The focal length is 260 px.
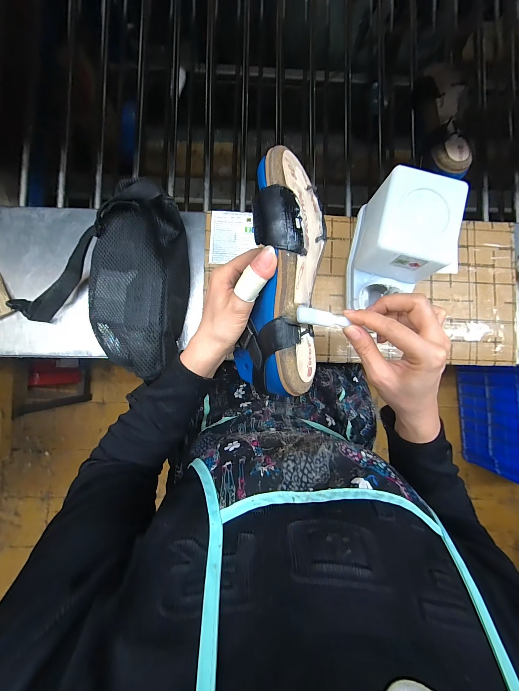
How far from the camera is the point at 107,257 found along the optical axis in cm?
34.8

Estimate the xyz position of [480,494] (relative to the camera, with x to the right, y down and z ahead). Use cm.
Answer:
(101.9, 68.9, 120.9)

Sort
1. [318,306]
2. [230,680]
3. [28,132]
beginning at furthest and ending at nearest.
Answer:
1. [28,132]
2. [318,306]
3. [230,680]

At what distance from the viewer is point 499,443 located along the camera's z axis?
3.430ft

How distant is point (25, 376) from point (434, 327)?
3.515 ft

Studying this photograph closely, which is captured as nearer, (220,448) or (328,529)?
(328,529)

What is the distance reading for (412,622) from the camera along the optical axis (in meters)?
0.139

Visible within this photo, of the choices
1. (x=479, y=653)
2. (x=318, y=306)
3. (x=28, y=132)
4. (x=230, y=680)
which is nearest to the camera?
(x=230, y=680)

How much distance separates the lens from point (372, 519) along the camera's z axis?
0.187 metres

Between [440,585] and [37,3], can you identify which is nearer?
[440,585]

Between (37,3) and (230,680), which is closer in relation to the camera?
(230,680)

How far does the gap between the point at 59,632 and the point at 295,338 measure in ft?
0.715

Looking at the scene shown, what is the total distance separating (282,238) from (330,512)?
20.5 cm

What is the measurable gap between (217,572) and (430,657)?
0.366 feet

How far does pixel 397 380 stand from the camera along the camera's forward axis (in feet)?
0.766

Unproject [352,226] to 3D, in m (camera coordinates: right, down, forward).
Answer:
(0.150, -0.192, 0.423)

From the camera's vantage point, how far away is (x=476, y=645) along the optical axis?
0.139m

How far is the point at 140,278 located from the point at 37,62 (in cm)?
55.2

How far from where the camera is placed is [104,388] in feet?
3.921

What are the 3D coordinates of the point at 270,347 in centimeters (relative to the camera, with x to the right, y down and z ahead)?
(0.9, 0.2, 23.7)

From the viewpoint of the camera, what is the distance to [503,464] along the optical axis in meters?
1.042

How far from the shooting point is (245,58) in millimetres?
496
